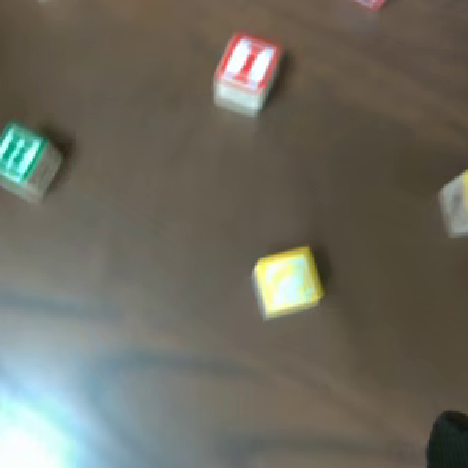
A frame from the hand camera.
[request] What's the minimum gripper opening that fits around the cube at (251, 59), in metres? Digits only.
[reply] 0.033
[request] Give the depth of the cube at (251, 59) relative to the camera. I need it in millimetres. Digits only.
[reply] 302
